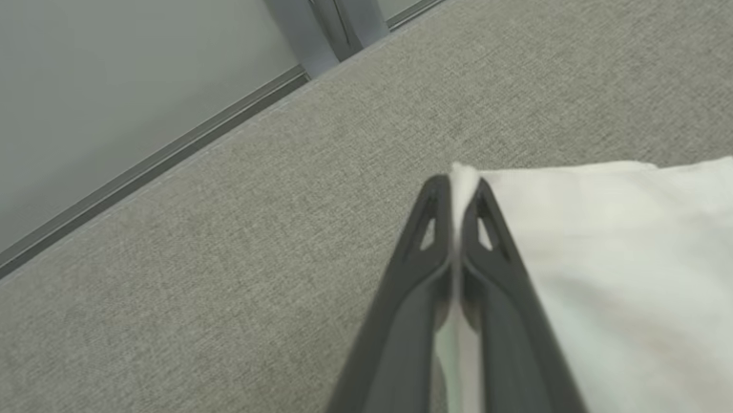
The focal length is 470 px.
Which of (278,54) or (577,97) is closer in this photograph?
(577,97)

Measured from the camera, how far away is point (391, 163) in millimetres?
191

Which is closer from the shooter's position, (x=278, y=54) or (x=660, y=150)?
(x=660, y=150)

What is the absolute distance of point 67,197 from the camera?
53.8 centimetres

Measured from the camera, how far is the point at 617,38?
19.2 cm

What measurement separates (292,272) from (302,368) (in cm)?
3.4

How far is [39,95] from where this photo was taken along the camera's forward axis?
17.39 inches

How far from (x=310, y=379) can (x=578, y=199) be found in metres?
0.10

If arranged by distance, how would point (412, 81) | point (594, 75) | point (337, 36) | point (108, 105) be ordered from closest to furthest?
point (594, 75) < point (412, 81) < point (108, 105) < point (337, 36)

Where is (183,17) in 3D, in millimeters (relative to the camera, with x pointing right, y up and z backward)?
(-169, 177, -450)

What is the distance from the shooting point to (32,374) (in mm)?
193

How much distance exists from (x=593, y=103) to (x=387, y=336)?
154 mm

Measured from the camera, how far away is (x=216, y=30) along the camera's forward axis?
477 mm

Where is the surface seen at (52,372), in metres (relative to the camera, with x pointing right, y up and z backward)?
(-0.114, -0.060, -0.191)

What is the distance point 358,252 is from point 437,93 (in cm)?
8.0

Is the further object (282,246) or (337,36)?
(337,36)

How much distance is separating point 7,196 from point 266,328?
469 millimetres

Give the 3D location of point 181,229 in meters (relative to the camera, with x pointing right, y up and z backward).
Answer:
(-0.074, -0.009, -0.205)

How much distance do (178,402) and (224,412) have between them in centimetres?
1.8

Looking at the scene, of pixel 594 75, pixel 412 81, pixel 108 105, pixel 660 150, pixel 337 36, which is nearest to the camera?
pixel 660 150

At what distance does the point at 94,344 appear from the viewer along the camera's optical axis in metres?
0.19

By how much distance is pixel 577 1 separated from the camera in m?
0.21

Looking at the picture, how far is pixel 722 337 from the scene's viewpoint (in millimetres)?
122
